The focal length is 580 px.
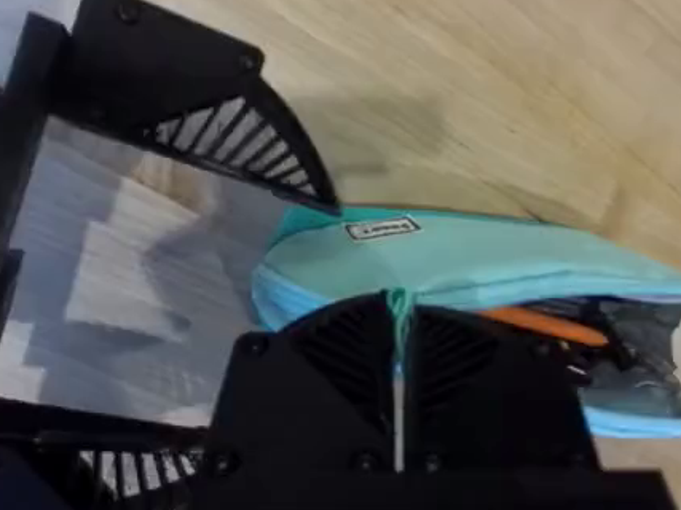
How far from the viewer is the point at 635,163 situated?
1.125 feet

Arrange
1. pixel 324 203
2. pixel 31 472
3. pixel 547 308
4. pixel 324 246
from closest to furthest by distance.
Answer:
1. pixel 31 472
2. pixel 324 203
3. pixel 324 246
4. pixel 547 308

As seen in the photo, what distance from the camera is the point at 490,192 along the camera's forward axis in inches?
12.87

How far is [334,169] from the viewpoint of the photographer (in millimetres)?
308

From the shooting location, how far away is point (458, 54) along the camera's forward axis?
0.312 meters

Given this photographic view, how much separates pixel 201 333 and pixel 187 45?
0.526ft

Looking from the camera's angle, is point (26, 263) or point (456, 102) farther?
point (456, 102)

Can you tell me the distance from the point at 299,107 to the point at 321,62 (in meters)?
0.025

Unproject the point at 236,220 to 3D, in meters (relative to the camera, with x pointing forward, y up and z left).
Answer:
(0.302, 0.017, 0.052)

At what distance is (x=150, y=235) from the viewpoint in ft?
0.969

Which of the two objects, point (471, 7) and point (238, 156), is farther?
point (471, 7)

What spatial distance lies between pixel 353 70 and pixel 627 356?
0.213 m

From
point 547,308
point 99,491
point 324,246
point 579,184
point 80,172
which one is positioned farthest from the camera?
point 579,184

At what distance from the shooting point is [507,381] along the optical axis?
0.458ft

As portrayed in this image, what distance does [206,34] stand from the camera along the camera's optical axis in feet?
0.630

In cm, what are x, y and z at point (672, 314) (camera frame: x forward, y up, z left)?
(30.3, -3.3, -18.0)

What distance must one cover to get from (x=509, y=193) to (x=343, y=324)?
0.198 metres

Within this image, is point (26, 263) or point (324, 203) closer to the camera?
point (324, 203)

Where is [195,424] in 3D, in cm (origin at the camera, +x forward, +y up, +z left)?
(31.4, -8.9, 7.5)

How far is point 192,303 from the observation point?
0.999 ft

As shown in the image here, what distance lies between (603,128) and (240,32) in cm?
21.2

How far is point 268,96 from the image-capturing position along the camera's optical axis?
20.2 centimetres

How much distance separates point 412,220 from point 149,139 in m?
0.125
